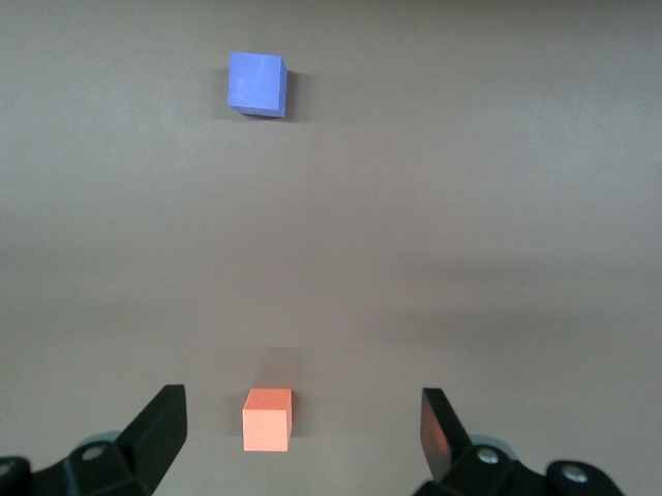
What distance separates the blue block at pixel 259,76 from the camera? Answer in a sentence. Along the camera's viewing axis, the blue block at pixel 259,76 is 46.9 cm out.
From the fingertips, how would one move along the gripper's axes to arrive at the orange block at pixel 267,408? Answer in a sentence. Reaching the orange block at pixel 267,408 means the fingers travel 7.7 cm to the left, 20.2 cm down and 36.4 cm forward.
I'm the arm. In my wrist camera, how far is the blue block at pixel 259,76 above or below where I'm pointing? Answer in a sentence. Looking through the wrist camera, the vertical separation between the gripper's forward line and the blue block at pixel 259,76 is 22.6 cm up.
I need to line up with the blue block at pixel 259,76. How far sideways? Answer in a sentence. The left-right offset of the blue block at pixel 259,76 with respect to the end effector is 7.4 cm to the left.
